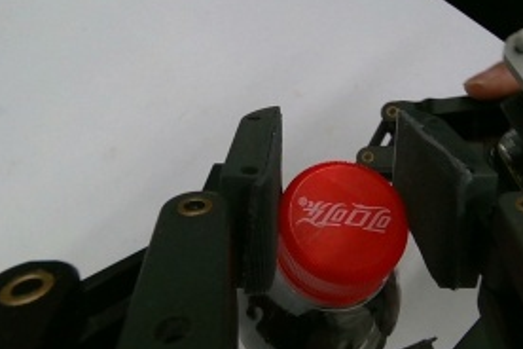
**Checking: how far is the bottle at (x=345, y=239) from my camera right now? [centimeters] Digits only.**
9.4

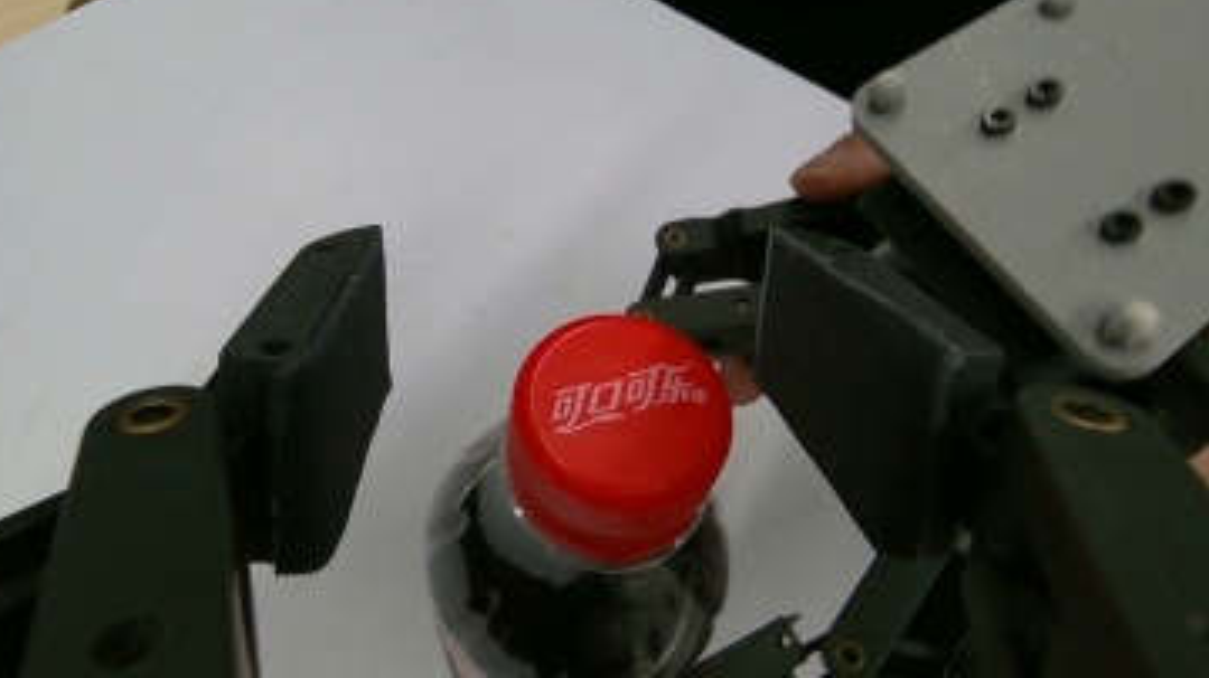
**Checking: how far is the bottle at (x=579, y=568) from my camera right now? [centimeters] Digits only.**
12.8

